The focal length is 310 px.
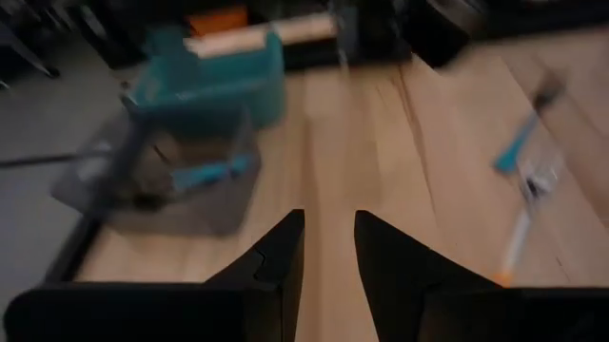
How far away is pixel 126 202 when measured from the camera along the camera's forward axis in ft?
1.21

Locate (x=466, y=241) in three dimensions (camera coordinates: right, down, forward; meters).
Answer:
(0.145, 0.062, 0.278)

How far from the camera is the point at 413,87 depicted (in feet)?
1.39

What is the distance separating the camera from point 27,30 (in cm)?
295.8

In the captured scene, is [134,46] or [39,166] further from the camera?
[134,46]

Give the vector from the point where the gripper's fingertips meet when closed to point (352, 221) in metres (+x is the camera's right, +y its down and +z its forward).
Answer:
(0.037, 0.030, 0.204)

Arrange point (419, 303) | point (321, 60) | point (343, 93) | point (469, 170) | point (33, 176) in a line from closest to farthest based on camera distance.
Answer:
point (419, 303), point (469, 170), point (343, 93), point (321, 60), point (33, 176)

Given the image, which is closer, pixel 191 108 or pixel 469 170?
pixel 469 170

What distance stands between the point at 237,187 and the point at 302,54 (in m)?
0.29

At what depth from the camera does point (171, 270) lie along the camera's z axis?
12.60 inches

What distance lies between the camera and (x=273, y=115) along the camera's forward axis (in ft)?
1.40

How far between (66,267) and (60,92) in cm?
292.7

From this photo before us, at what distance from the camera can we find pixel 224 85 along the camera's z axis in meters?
0.52

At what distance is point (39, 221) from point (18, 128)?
3.813 ft

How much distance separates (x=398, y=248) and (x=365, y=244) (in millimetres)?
17

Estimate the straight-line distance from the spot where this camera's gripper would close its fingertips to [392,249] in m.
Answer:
0.04

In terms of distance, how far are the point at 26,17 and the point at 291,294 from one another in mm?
4048

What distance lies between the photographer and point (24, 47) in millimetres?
2585

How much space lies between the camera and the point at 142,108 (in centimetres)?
39.0

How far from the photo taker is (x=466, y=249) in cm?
27.4

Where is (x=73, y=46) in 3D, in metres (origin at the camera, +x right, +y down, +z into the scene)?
(-2.360, -1.296, 3.088)

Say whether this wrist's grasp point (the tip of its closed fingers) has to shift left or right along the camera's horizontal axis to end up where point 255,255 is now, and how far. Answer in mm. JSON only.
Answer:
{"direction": "left", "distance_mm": 22}

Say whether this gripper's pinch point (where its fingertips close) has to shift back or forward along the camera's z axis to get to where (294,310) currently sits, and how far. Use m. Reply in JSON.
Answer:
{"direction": "back", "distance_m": 0.028}

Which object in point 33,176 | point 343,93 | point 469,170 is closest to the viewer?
point 469,170

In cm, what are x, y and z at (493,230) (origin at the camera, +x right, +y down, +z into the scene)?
(17.1, 5.2, 28.0)

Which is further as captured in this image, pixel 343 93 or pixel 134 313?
pixel 343 93

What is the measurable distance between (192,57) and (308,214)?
340 mm
